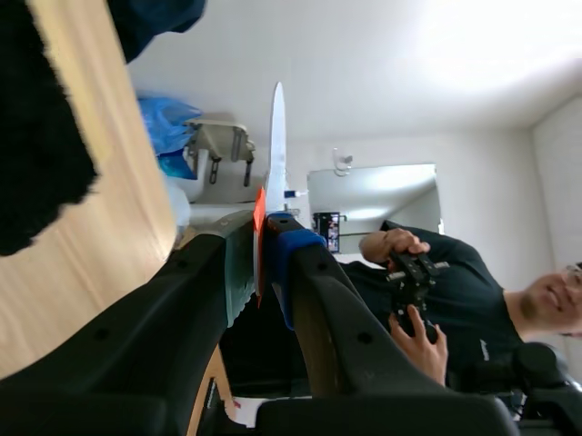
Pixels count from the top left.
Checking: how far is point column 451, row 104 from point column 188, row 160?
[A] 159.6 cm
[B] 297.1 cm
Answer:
A
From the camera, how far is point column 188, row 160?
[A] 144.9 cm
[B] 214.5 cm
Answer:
B
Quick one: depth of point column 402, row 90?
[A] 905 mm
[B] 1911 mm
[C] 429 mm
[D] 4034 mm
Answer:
B
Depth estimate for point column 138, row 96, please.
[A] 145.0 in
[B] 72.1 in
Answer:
B
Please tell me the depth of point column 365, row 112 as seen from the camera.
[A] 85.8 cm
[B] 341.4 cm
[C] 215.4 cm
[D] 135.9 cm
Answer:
C
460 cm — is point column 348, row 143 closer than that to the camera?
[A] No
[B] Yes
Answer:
B
